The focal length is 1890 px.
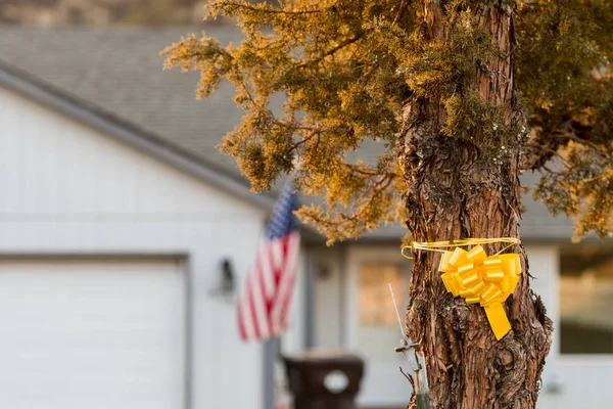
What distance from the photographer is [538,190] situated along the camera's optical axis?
408 inches

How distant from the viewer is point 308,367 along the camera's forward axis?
67.2 feet

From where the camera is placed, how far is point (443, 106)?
26.6 feet

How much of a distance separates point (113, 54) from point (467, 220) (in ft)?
74.4

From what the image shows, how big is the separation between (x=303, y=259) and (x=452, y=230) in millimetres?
17078

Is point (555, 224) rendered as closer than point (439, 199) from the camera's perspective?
No

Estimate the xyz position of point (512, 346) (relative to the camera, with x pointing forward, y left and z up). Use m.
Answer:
(7.84, -0.85, -0.59)

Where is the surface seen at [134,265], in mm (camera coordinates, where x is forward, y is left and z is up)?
(19641, 1785, -630)

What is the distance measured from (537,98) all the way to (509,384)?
2045mm

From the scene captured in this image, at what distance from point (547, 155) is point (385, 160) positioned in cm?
157

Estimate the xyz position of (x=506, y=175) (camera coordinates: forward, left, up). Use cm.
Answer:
(807, -85, 12)

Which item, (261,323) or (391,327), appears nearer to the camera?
(261,323)

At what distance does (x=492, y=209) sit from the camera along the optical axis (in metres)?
8.02

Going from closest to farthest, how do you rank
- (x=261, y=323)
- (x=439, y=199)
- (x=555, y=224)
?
1. (x=439, y=199)
2. (x=261, y=323)
3. (x=555, y=224)

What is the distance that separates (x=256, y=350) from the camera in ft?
64.4

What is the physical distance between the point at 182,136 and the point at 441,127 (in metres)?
16.7

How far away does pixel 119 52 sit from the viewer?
99.8ft

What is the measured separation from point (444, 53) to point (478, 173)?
20.6 inches

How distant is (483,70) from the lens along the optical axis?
8117mm

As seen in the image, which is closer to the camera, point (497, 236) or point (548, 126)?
point (497, 236)

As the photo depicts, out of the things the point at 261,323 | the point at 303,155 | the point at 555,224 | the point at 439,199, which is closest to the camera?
the point at 439,199

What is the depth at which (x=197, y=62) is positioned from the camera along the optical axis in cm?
977

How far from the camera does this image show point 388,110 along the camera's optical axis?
8914 millimetres
